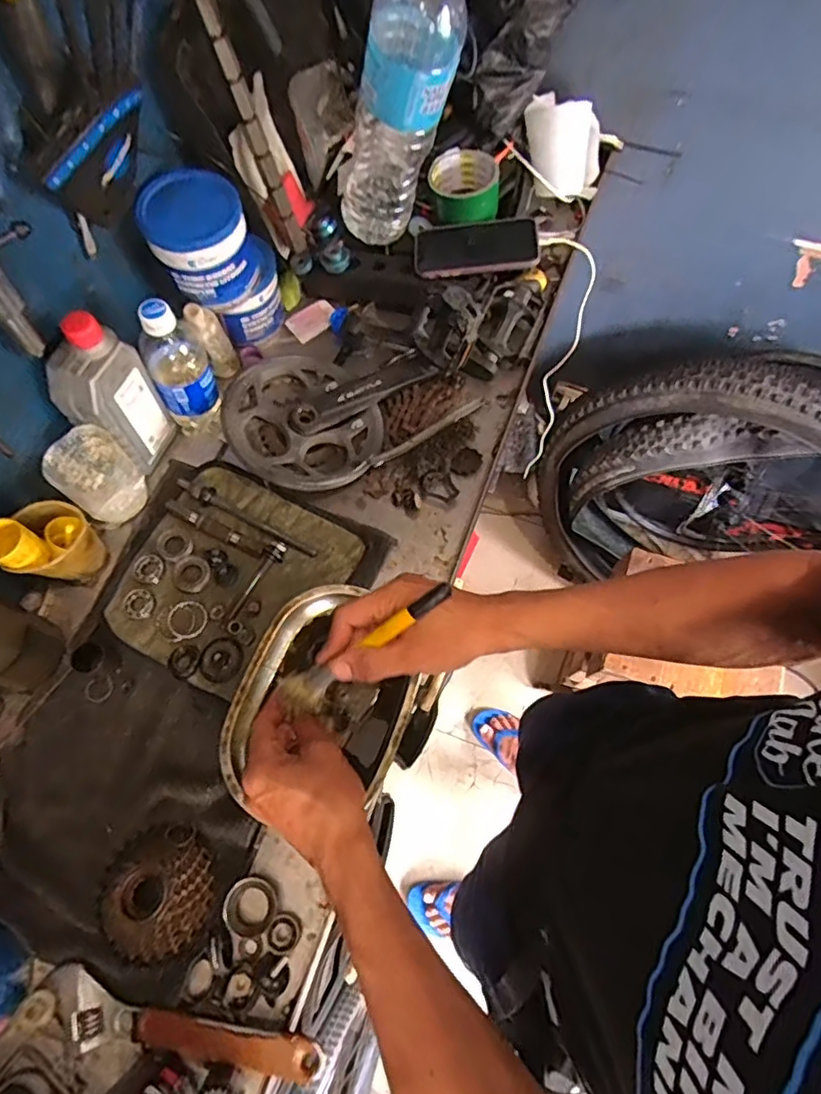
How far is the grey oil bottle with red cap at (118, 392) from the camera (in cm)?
60.1
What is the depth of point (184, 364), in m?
0.601
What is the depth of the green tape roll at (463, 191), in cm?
74.4
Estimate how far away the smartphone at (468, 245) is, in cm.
71.8
